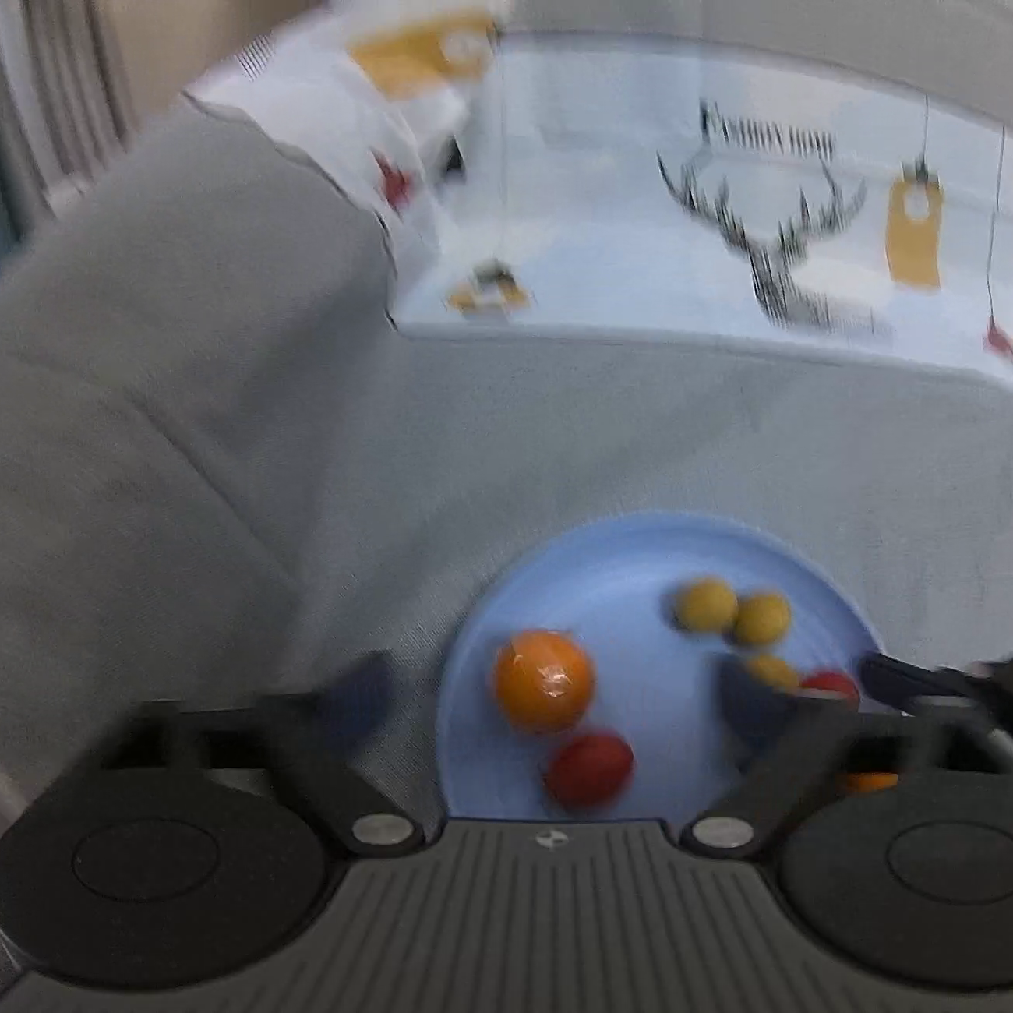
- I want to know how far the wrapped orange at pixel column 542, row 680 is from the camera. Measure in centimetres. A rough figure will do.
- 19 cm
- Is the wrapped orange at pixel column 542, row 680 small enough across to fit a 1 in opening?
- no
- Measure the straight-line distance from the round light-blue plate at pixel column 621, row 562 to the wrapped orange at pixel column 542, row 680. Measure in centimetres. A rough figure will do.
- 8 cm
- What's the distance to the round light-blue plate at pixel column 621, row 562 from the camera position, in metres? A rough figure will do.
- 0.26 m
